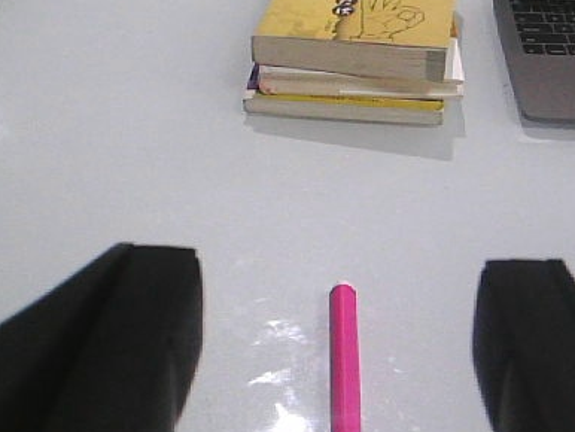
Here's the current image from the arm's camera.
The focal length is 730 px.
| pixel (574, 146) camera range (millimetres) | 527 |
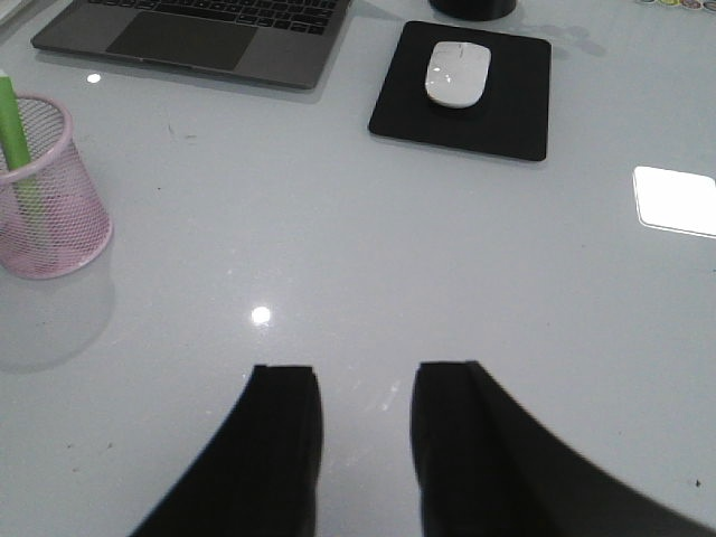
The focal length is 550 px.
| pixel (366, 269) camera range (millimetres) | 413 |
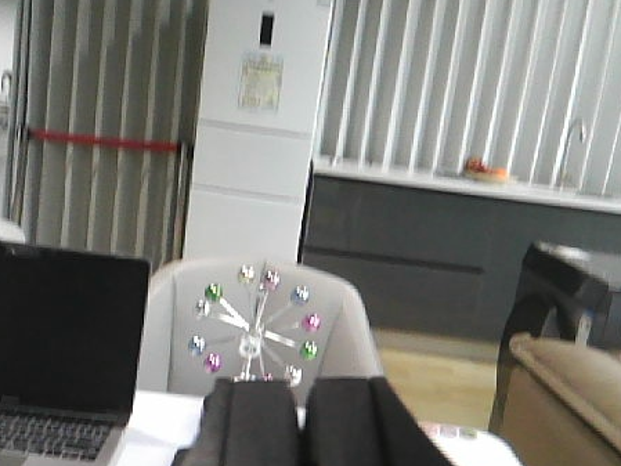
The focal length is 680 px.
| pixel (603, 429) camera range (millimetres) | 1370 |
